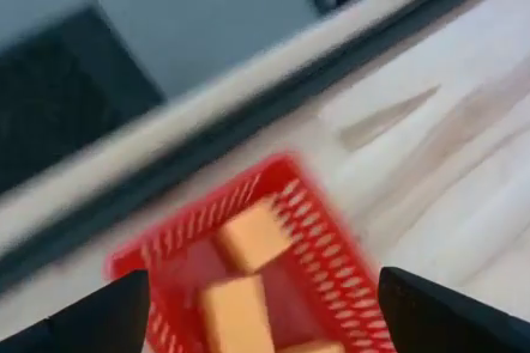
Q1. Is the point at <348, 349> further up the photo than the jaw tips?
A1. no

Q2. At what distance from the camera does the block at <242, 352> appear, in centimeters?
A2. 20.4

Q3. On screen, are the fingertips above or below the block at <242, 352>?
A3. above

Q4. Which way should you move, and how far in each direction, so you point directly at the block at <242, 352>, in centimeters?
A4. left by 0.3, down by 8.0

